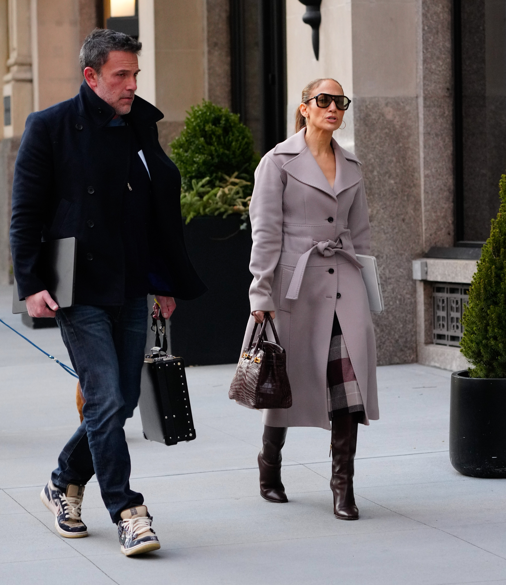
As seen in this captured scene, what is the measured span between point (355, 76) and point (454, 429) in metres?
6.93

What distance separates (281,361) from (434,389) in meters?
6.71

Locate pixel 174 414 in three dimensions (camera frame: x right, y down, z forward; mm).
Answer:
(-326, 508, 8703)

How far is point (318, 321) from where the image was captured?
9531 millimetres

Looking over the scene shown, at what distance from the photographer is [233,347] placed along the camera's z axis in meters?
18.6

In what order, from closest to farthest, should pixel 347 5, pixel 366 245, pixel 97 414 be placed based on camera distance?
pixel 97 414 < pixel 366 245 < pixel 347 5

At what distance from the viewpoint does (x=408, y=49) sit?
692 inches

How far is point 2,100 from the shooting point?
41.0m

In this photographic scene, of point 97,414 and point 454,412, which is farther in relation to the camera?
point 454,412

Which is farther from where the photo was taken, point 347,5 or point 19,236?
point 347,5

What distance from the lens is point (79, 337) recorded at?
8406 millimetres

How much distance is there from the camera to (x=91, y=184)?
838 cm

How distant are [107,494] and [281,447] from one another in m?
1.70

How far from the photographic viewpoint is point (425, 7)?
17.5m

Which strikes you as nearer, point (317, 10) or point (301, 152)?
point (301, 152)

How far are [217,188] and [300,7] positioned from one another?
6.11ft

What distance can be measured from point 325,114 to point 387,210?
795cm

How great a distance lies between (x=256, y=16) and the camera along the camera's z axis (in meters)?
24.2

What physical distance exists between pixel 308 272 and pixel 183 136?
924 centimetres

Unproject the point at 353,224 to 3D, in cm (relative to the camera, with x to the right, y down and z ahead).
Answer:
(48, -32, 995)

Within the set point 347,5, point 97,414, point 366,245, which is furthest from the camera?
point 347,5

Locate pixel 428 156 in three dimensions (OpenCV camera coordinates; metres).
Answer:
(1.48, -1.15, 17.64)

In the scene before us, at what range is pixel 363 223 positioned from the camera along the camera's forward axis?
9977mm
